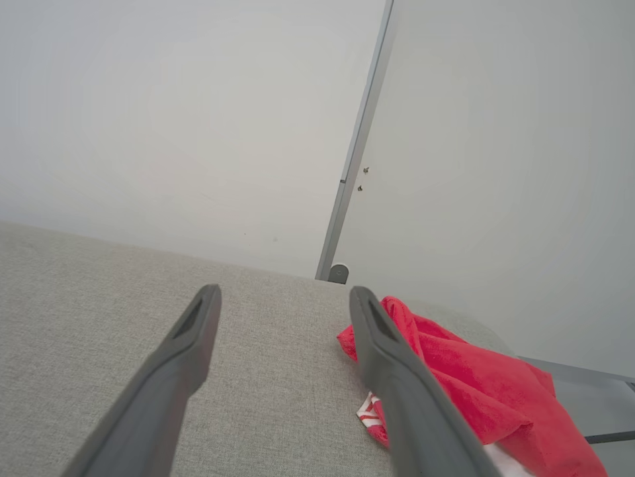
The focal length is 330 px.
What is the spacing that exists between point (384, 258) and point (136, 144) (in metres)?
0.533

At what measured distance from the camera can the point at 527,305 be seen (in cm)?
79.5

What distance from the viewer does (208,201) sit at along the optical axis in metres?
0.572

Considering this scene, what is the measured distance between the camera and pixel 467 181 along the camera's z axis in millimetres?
662

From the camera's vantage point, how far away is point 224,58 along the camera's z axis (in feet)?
1.582

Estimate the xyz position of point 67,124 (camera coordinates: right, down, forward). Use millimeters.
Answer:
(-411, -189, 485)

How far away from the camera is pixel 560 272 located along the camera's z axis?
0.761 meters

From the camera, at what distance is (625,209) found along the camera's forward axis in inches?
27.69

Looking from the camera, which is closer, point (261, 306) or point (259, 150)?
point (261, 306)

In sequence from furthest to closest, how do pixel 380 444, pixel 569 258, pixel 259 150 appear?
pixel 569 258
pixel 259 150
pixel 380 444

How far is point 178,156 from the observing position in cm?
53.3

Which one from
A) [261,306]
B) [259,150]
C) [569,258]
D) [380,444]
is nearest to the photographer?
[380,444]

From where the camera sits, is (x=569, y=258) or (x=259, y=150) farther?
(x=569, y=258)

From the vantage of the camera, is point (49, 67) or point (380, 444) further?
point (49, 67)

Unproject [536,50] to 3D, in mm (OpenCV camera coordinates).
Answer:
(365, -314, 567)

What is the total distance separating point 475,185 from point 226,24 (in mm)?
529

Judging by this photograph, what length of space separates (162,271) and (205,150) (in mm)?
245

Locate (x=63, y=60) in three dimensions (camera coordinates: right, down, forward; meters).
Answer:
(-0.390, -0.275, 0.447)

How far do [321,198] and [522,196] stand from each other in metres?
0.406

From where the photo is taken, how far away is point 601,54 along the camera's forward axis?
0.576m

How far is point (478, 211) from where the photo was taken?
69.0cm

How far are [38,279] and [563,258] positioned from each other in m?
0.931

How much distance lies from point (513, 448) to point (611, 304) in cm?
74.9
